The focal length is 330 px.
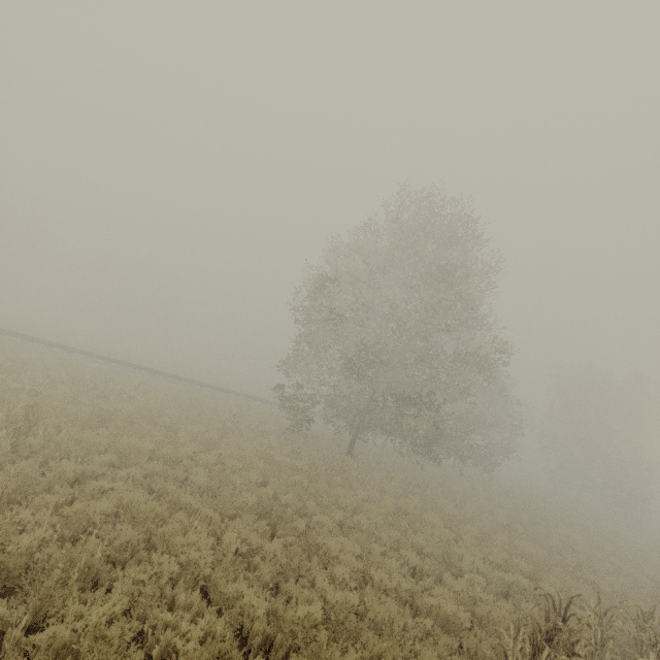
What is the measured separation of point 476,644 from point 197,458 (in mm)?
9428

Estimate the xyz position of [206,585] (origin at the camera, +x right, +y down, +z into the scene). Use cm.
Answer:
(-229, 474, 613)

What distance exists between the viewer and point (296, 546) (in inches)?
310

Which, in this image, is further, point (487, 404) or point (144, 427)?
point (487, 404)

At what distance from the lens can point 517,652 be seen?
206 inches

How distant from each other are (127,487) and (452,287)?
14.9 m

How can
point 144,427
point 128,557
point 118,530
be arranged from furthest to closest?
point 144,427 → point 118,530 → point 128,557

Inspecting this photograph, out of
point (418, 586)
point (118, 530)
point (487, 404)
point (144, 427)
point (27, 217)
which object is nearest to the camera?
point (118, 530)

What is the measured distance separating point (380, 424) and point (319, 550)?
13876 millimetres

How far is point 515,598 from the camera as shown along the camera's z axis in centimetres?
927

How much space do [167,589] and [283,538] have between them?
3.42m

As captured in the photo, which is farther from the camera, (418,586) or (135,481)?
(135,481)

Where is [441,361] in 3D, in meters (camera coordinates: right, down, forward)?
(6.41, 1.80, 18.91)

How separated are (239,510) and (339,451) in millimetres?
13536

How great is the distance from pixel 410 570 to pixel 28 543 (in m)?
8.60

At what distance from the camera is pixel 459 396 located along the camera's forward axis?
1828 cm

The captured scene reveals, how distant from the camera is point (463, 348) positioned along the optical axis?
63.2 feet

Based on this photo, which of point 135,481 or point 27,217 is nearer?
point 135,481

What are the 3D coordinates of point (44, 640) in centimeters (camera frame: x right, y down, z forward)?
(-340, 371, 394)
